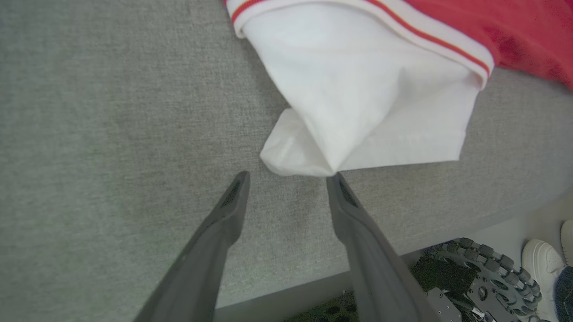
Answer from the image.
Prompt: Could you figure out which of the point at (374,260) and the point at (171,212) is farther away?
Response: the point at (171,212)

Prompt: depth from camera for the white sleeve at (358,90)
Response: 7.6 cm

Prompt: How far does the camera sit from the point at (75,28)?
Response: 8.2 cm

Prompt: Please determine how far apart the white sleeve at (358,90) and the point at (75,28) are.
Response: 11.3 cm

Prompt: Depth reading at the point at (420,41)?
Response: 10.5 cm

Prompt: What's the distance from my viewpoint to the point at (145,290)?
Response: 10.0 cm

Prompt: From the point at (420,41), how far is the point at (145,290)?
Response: 17.8 cm

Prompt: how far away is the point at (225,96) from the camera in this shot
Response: 9.7 cm

